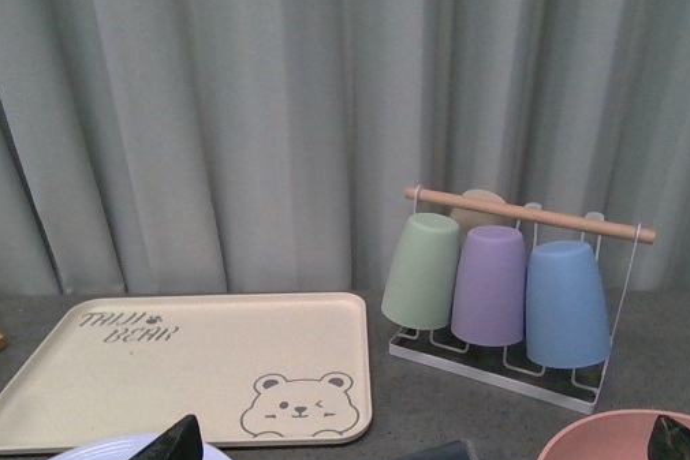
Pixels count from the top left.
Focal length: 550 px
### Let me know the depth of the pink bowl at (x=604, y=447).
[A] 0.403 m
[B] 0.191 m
[A]

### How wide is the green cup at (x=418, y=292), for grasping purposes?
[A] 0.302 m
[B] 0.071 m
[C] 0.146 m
[B]

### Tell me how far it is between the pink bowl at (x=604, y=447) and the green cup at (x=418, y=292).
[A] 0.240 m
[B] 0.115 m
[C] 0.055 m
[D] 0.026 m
[A]

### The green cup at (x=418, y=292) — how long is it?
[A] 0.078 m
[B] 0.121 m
[B]

